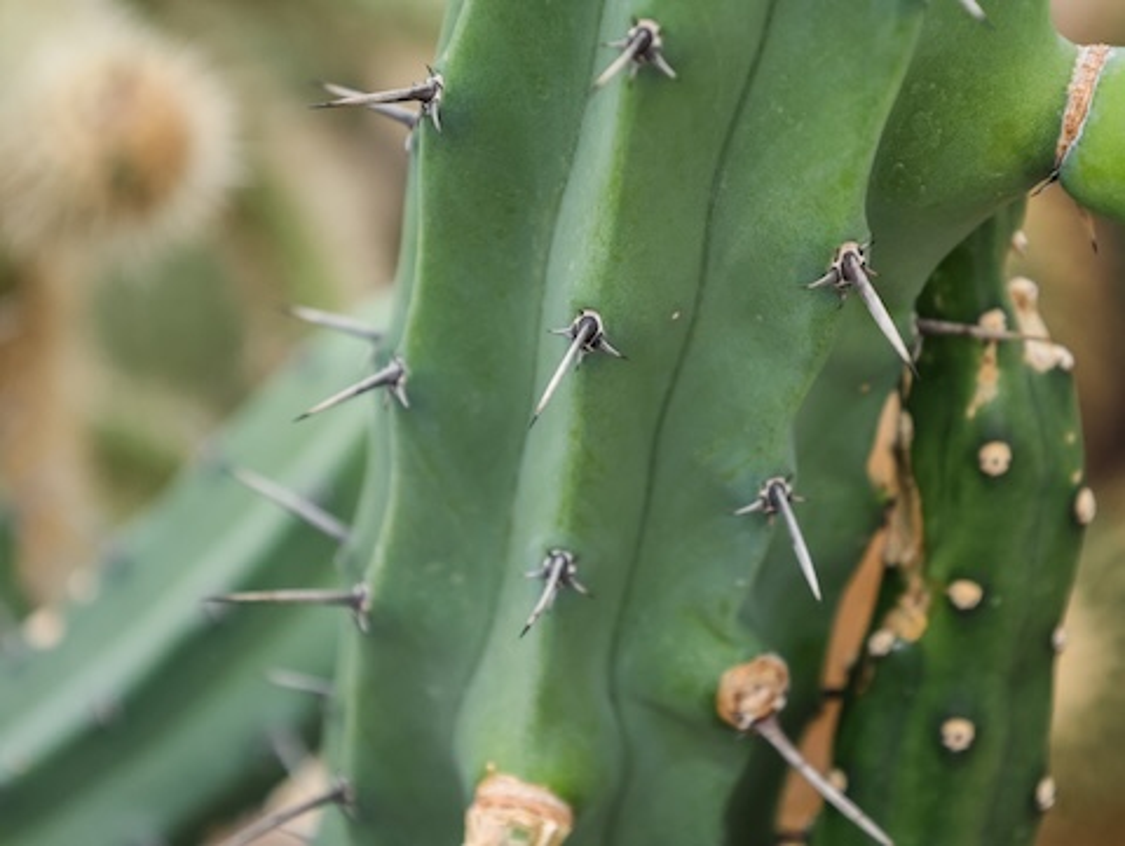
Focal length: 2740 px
Q: the depth at the brown scar on stem seen at [1076, 104]? In centimetres, please.
A: 34.3 centimeters
Q: What's the real length of the brown scar on stem seen at [1076, 104], longest dimension? In centimetres, please.
A: 2.0 centimeters
